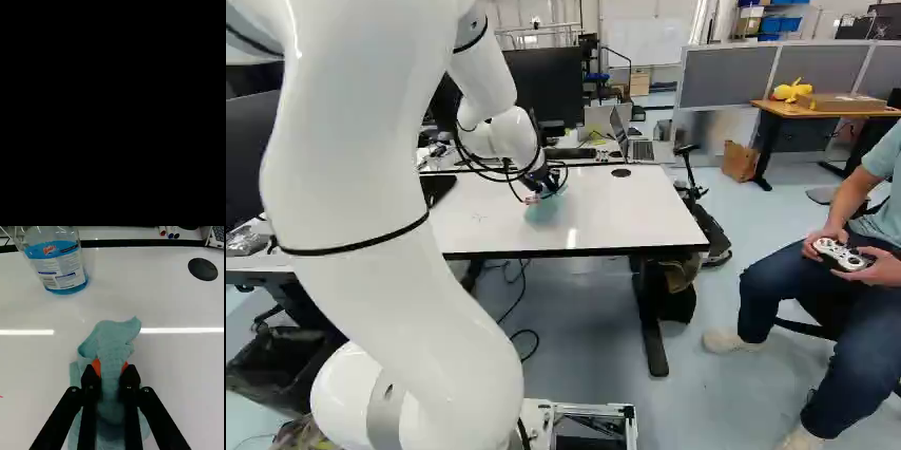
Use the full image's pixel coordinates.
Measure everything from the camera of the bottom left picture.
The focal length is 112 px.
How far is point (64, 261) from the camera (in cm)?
21.3
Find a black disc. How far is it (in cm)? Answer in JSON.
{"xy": [203, 269], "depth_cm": 32.1}
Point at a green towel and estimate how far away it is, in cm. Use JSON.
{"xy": [110, 340], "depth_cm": 13.8}
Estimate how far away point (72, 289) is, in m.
0.278
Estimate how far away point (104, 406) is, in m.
0.110
